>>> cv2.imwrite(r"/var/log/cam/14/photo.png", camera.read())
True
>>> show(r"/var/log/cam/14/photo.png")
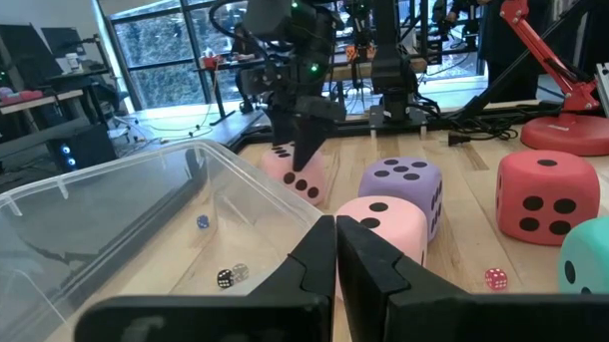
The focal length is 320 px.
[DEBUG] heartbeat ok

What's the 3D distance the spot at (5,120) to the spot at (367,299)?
Just about 4092 millimeters.
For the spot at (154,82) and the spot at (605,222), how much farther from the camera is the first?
The spot at (154,82) sits 5002 millimeters further back.
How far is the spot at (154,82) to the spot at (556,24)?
I'd say 5594 millimeters.
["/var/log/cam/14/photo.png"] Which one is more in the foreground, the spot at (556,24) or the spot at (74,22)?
The spot at (556,24) is closest.
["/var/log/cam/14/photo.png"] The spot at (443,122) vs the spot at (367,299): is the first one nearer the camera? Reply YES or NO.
NO.
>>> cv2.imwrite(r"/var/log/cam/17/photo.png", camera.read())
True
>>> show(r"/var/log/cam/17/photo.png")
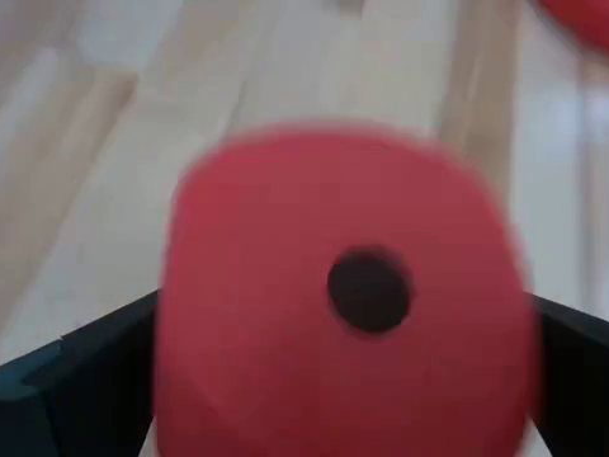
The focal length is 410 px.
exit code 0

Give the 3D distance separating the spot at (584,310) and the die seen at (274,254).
Close to 161 millimeters.
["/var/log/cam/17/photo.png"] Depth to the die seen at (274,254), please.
73 millimeters from the camera.
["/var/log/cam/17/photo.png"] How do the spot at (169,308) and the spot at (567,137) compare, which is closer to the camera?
It looks like the spot at (169,308) is nearer.
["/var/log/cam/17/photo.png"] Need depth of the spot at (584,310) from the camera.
Close to 172 millimeters.
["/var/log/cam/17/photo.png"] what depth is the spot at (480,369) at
I'd say 75 millimeters.
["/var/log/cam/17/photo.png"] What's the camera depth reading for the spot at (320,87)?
About 189 millimeters from the camera.
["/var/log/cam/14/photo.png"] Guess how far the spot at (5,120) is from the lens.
Maybe 3016 millimeters.
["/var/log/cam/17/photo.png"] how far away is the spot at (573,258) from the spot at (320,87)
approx 136 millimeters
